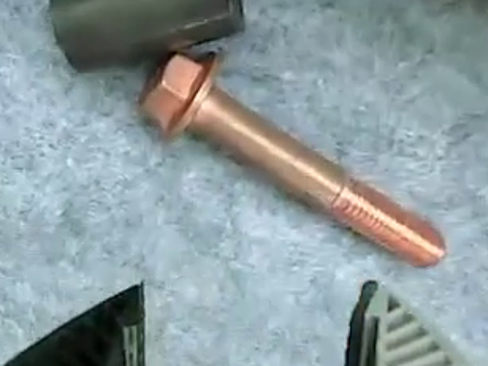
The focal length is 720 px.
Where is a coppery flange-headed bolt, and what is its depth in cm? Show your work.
Location: (282, 152)
Edges: (154, 76), (430, 222)
Span in pixels = √((430 - 154)² + (222 - 76)²) = 312 px
True span ≈ 6.7 cm
Depth = focal length · true span / span in pixels = 720 · 6.7 / 312 = 15.5 cm
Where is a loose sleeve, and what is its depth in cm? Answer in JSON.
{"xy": [148, 0], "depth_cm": 13.2}
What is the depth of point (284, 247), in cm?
16.4
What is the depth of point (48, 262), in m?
0.176
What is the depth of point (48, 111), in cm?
15.4
